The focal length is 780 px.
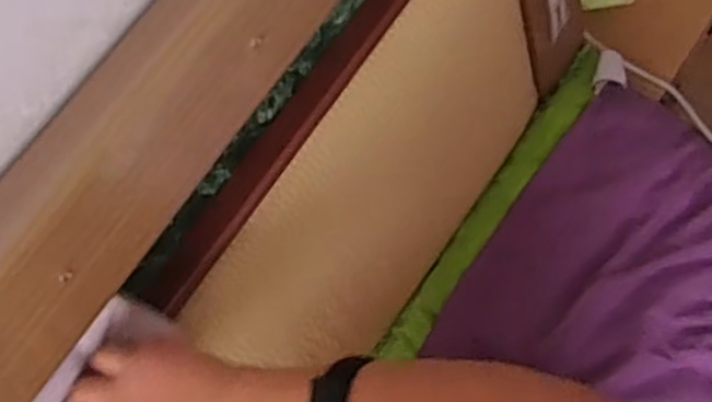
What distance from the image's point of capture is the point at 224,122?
54.8cm

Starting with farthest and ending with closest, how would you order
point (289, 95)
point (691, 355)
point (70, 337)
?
1. point (691, 355)
2. point (289, 95)
3. point (70, 337)

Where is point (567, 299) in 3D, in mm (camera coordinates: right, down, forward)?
(259, 121, 959)

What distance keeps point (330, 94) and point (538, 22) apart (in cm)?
36.9

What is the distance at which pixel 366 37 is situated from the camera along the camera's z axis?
2.156 feet

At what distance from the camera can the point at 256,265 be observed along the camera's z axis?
64.6cm

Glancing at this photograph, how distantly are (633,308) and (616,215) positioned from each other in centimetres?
11.7

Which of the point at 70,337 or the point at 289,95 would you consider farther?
the point at 289,95

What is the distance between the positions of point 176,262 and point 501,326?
0.470 meters

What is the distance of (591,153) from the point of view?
3.238 ft

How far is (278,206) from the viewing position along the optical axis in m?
0.645

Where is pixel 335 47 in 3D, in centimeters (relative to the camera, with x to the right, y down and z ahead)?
(-1.8, -12.9, 65.9)

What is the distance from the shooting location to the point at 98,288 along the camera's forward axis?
1.715ft

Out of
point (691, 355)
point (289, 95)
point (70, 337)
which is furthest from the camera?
point (691, 355)

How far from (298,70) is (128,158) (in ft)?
0.610

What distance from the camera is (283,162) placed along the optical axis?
63.5 cm

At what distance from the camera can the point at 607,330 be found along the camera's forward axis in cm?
95.9

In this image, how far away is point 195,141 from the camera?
1.774 ft

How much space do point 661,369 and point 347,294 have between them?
1.409 ft

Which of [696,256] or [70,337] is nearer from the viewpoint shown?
[70,337]

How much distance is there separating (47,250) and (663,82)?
2.740 feet

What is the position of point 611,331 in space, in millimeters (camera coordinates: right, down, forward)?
(314, 160, 960)

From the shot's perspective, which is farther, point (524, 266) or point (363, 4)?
point (524, 266)
